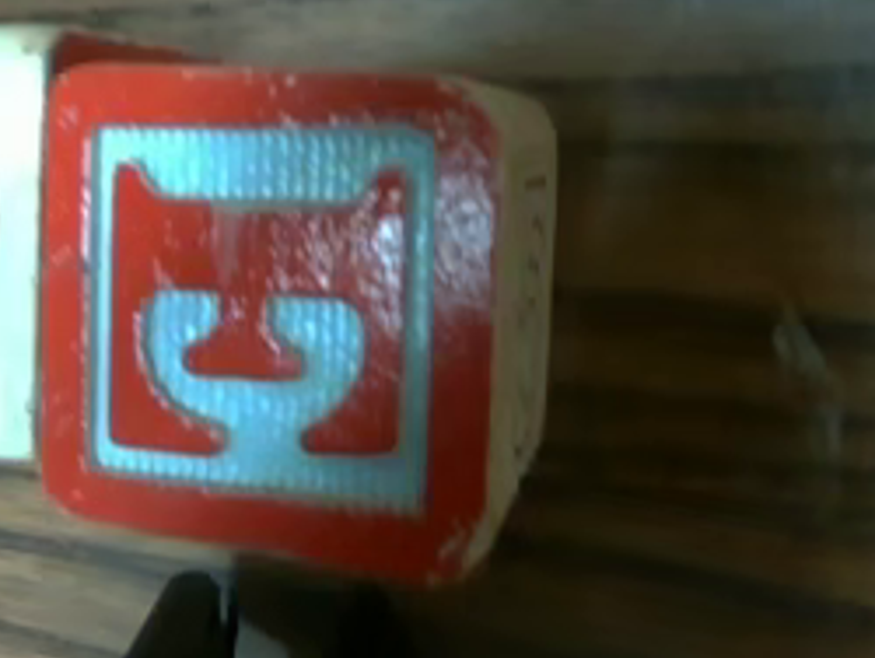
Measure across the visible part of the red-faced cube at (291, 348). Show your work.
Actual size: about 2.9 cm
Opposite edges: (282, 551), (305, 76)
Apparent size = sqrt((305 - 282)^2 + (551 - 76)^2) = 476 px
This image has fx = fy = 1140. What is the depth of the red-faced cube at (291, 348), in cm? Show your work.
Distance from the camera = focal length * actual size / apparent size = 1140 * 2.9 / 476 = 6.9 cm
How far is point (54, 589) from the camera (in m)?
0.110
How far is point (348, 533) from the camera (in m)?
0.069
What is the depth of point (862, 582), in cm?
8.8
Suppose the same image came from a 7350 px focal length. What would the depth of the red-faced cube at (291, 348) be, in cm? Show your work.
Distance from the camera = focal length * actual size / apparent size = 7350 * 2.9 / 476 = 44.8 cm
